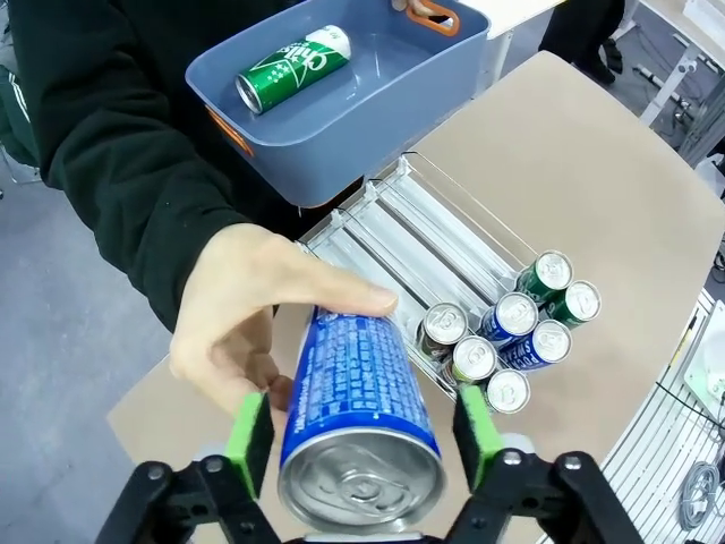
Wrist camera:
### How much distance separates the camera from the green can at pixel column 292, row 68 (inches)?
~15.8 inches

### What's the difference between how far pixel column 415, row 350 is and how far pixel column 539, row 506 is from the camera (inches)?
~18.6 inches

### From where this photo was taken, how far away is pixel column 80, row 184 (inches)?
~11.2 inches

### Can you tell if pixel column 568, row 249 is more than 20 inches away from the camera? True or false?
true

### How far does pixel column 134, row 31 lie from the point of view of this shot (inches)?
~13.2 inches

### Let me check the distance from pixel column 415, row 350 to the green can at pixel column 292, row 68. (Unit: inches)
~15.6 inches

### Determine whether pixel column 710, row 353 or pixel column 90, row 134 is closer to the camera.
pixel column 90, row 134

